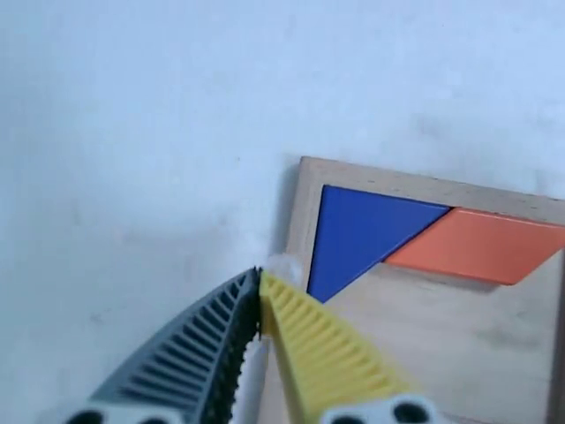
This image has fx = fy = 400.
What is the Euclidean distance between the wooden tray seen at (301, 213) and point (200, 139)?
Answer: 50 millimetres
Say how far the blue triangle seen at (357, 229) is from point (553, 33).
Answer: 121 millimetres
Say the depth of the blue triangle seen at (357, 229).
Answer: 146 millimetres
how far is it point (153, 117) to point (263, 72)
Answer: 48 millimetres
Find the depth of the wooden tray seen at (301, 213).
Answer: 147 millimetres
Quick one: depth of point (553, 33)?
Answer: 167 millimetres
